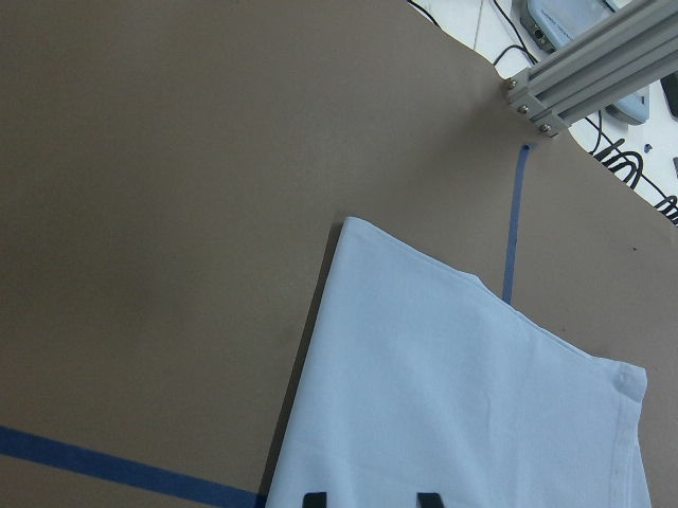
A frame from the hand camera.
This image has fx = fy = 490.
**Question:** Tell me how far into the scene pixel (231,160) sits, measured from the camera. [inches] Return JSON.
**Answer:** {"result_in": 11.5}

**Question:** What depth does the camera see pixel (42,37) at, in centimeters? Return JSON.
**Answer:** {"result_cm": 25.2}

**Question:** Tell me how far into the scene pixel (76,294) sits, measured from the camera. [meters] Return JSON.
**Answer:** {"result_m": 0.230}

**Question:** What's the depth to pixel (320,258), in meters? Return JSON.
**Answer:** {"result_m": 0.309}

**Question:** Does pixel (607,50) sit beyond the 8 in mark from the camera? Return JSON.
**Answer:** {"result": true}

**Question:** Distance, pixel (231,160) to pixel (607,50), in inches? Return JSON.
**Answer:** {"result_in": 12.3}

